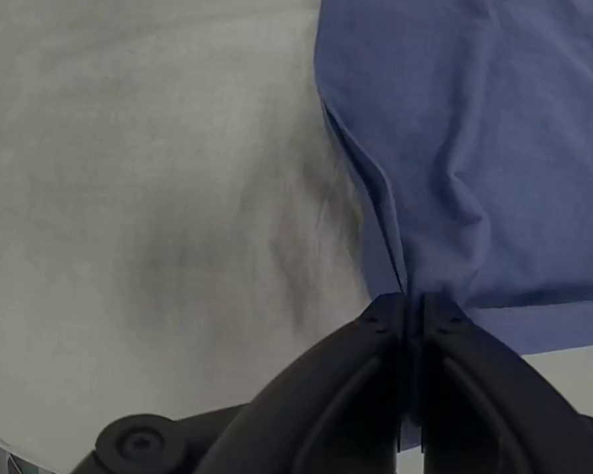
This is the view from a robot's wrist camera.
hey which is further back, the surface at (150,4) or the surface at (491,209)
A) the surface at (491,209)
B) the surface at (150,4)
B)
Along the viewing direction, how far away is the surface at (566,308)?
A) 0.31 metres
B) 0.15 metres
B)
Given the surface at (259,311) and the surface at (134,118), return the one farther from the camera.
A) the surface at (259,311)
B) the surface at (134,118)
B)
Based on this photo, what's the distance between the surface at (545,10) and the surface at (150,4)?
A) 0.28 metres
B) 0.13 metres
A)
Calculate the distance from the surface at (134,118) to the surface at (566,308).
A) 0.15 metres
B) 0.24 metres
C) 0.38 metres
B)
